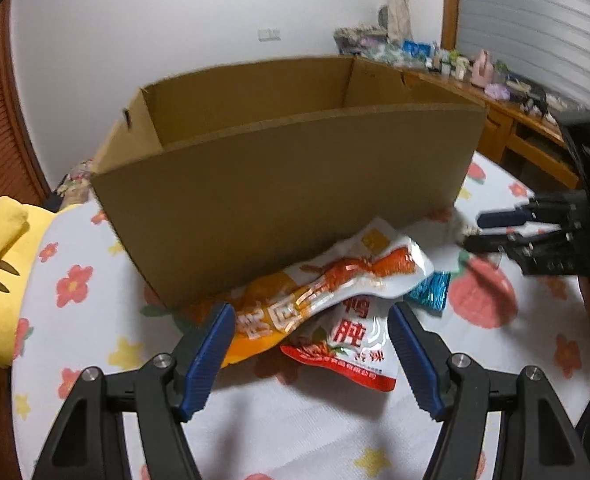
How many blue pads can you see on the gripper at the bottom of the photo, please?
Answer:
Two blue pads.
So how far away from us is the surface at (368, 298) in this picture? I need it in meters.
Answer:
0.172
Work out whether the red-and-white bag located at (351, 353) or the surface at (472, 31) is the more distant one.
Answer:
surface at (472, 31)
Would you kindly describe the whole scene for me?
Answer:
An open brown cardboard box stands on a table covered with a white cloth printed with flowers and fruit, with several colourful packets in front of it. A black gripper with blue pads reaches in from the bottom, and another black gripper is visible at the right. Behind the table are a pale wall and a wooden desk with assorted items on it.
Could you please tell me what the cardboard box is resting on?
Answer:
A table with a patterned cloth.
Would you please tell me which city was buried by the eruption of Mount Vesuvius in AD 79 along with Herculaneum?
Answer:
Pompeii was buried along with Herculaneum in that eruption.
checking depth order, the blue foil packet located at (430, 291) or the open cardboard box located at (289, 189) nearer the camera?
Answer:
open cardboard box
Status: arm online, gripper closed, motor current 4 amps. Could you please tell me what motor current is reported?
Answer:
The reported motor current is 4 amps.
